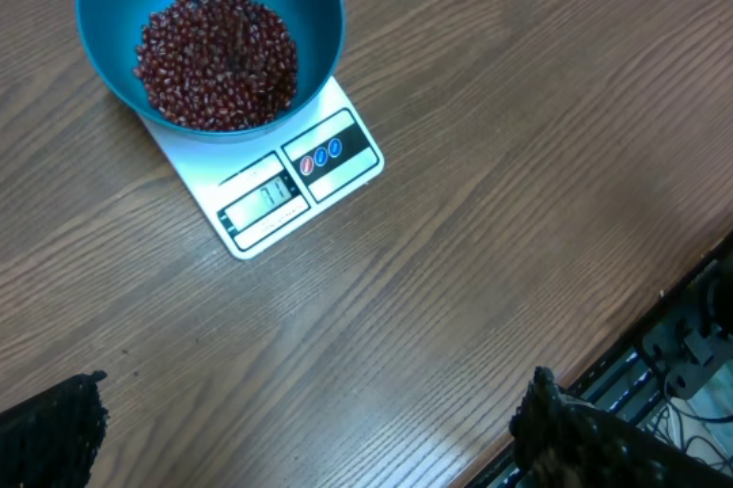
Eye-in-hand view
Input: What's the fingertip-to-target distance if the target is the scale located at <289, 190>?
(A) 30.8 inches (B) 10.9 inches (C) 18.3 inches (D) 6.5 inches
Output: B
